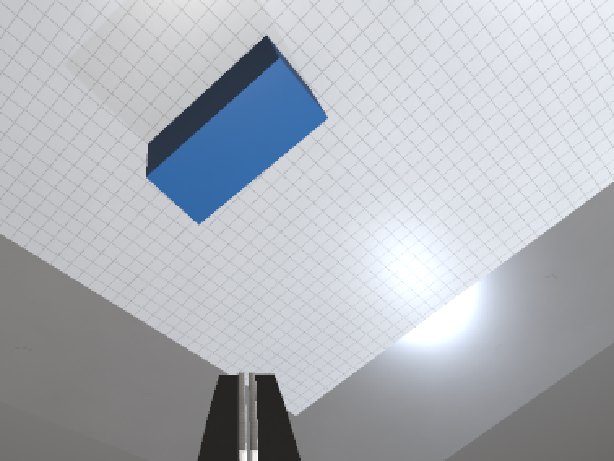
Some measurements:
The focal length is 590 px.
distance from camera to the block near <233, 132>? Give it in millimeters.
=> Looks like 328 mm.
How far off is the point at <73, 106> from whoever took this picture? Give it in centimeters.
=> Somewhere near 35.0 cm.
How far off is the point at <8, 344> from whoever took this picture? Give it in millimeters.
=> Around 431 mm.
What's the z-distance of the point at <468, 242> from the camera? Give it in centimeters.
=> That's 46.5 cm.
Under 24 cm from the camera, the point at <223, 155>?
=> no
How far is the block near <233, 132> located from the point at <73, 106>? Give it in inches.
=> Close to 4.1 in.
